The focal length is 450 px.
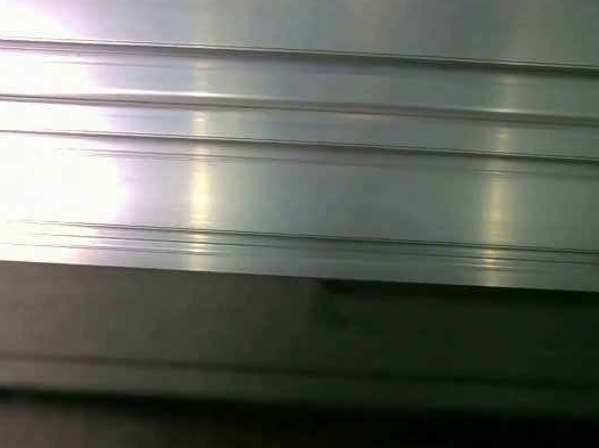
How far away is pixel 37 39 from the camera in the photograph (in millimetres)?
208

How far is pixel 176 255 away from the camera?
21.3cm

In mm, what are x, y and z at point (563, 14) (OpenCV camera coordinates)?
(114, -91, 193)

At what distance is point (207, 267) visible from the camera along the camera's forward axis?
0.213 metres

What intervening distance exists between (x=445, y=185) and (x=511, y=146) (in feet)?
0.109

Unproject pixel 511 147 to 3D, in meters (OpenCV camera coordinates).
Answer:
(0.094, -0.034, 0.198)

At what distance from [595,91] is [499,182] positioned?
2.20 inches

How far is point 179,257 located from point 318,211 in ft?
0.225

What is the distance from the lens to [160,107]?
0.206 metres

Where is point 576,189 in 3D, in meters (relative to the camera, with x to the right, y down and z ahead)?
(0.126, -0.016, 0.201)

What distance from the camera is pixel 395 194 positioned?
0.204 meters

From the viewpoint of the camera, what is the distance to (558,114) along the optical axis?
0.640ft

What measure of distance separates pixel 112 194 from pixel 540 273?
0.663ft

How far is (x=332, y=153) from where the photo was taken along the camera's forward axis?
8.06 inches

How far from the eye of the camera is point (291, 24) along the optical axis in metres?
0.200

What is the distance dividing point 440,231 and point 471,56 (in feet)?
0.253

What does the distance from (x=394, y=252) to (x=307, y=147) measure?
62 mm

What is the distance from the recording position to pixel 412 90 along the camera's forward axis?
0.650ft
